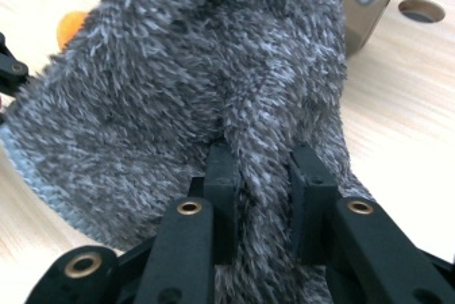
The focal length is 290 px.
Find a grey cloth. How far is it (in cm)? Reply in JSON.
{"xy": [204, 61], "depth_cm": 9.4}
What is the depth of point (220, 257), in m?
0.078
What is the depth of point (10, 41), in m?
0.319
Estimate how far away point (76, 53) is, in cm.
9.3
